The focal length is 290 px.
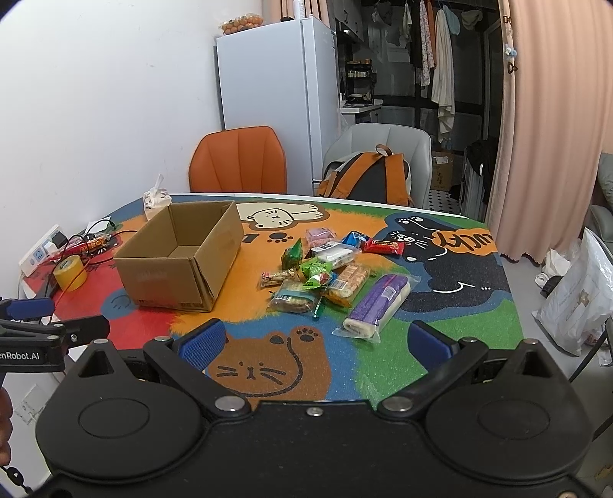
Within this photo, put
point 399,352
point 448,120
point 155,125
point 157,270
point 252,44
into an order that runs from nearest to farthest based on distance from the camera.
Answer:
point 399,352, point 157,270, point 155,125, point 252,44, point 448,120

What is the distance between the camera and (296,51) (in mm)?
1089

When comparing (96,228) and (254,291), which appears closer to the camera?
(254,291)

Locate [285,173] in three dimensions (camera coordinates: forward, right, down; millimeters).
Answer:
(1292, -131, -367)

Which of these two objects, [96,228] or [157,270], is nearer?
[157,270]

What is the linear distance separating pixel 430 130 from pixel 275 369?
3.42 metres

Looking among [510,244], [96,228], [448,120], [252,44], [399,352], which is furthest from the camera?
[448,120]

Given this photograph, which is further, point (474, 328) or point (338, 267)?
point (338, 267)

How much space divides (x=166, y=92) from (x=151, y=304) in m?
1.06

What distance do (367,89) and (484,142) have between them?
1.80 metres

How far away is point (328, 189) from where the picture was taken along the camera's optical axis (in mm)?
1044

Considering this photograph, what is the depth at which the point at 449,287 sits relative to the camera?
0.42 m

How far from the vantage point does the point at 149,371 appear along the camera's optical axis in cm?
7.6

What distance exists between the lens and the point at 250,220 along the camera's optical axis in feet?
2.24

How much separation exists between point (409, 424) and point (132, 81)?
128.8 centimetres

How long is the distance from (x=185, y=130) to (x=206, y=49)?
18.66 inches

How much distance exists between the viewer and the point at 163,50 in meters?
0.90

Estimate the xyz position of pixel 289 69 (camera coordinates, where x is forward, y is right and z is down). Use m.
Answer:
(1.145, -0.115, -0.859)

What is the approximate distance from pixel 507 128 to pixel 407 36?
1534 millimetres

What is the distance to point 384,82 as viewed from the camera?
2894 millimetres

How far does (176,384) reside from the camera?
0.205 feet

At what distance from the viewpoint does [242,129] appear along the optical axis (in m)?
1.31

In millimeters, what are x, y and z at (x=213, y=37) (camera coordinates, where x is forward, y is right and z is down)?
(1141, -538, -1151)
